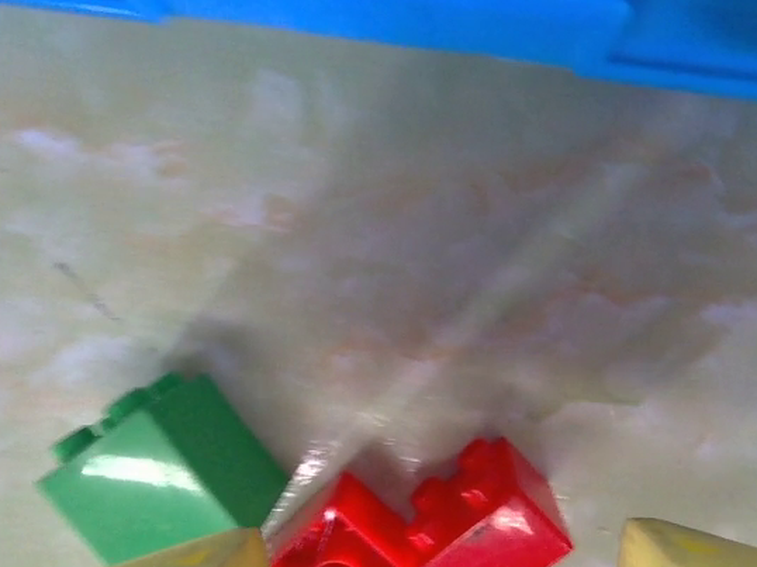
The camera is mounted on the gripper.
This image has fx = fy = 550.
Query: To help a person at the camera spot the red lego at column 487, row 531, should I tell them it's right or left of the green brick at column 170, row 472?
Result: Right
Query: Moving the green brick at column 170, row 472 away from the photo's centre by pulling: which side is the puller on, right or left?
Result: Left
